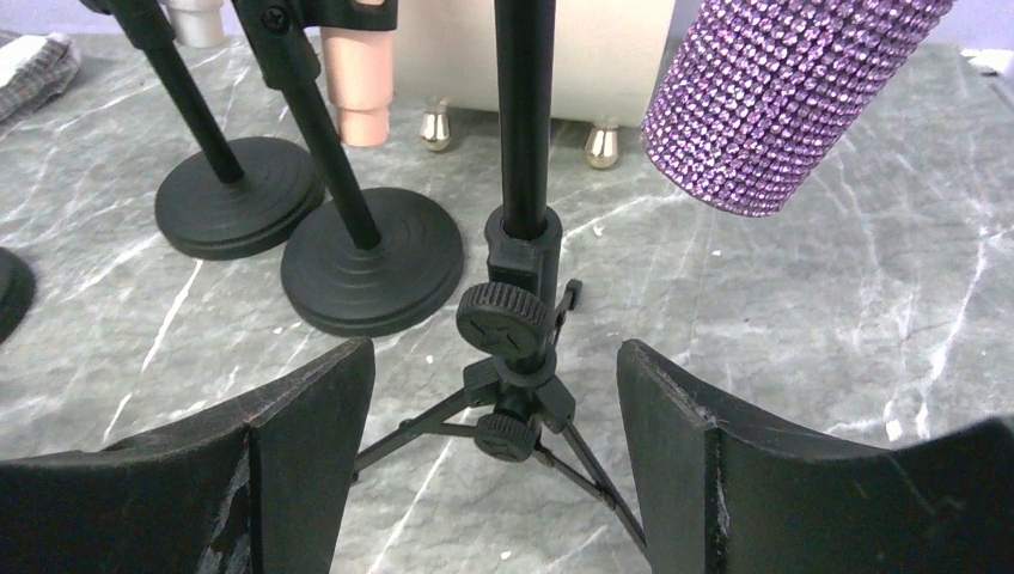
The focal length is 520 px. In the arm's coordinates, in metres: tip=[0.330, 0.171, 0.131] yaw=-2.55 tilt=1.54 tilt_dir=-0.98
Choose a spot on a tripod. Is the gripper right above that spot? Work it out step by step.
Tripod: at (508, 323)
Spot straight below the gripper: (496, 349)
Offset right in the image ≈ 0.006 m
Offset up in the image ≈ -0.010 m (measured parallel to the ground, though from here the point appears above the landing spot)
Image right, in the arm's axes = (cos(yaw), sin(yaw)) = (cos(-2.55), sin(-2.55)) = (-0.830, -0.558)
Image up, in the arm's axes = (-sin(yaw), cos(yaw)) = (0.558, -0.830)
Move = offset right × image right + offset up × image up = 0.006 × (-0.830, -0.558) + (-0.010) × (0.558, -0.830) = (-0.011, 0.005) m
Target = tip + move = (0.330, 0.171) + (-0.011, 0.005) = (0.319, 0.176) m
Length of the move = √((-0.011)² + 0.005²) = 0.012 m
Lined up (within 0.02 m)? 0.012 < 0.02, so yes
